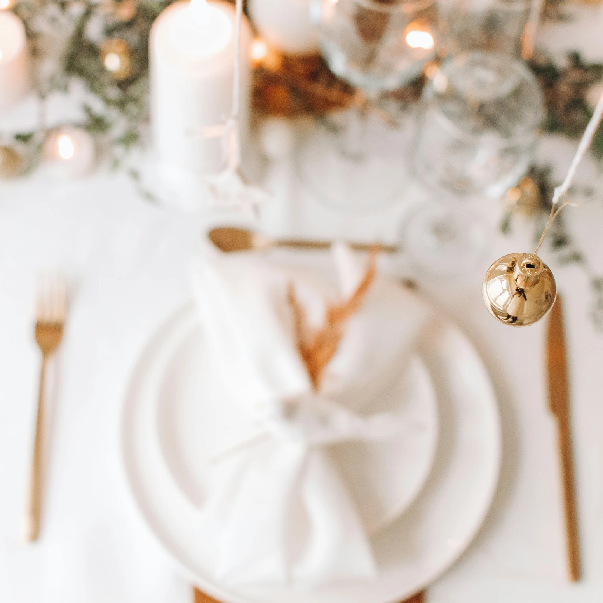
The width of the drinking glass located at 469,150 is 9.1 cm.
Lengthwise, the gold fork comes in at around 19.8 cm.
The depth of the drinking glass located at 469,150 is 66.7 cm.
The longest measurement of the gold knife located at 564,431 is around 20.8 cm.
